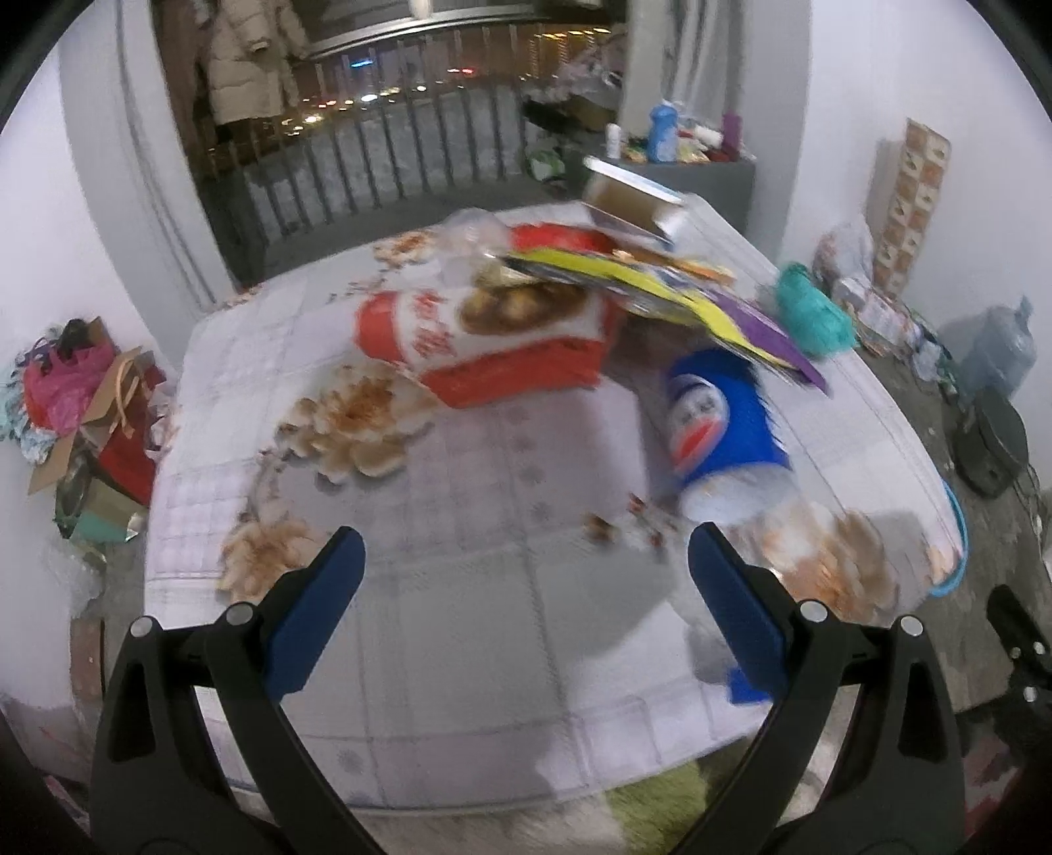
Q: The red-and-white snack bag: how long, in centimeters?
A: 14.8 centimetres.
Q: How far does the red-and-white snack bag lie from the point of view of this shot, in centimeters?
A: 22.2 centimetres.
